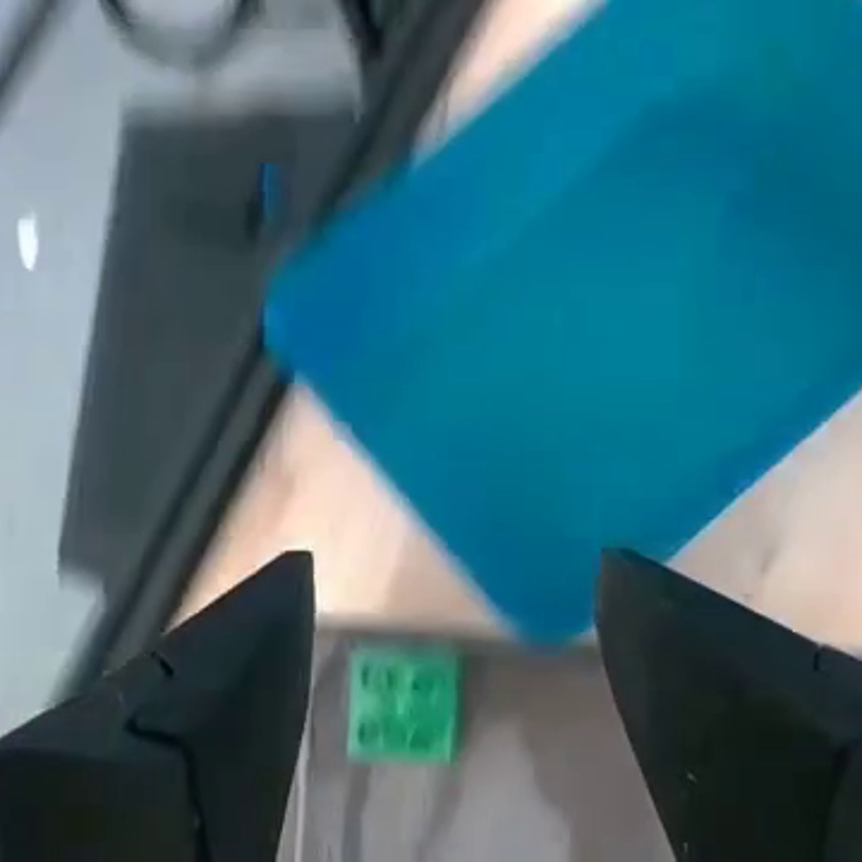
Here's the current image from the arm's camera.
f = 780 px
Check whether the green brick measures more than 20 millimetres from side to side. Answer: Yes.
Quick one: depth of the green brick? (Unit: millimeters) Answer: Relative to the camera, the green brick sits at a depth of 229 millimetres.
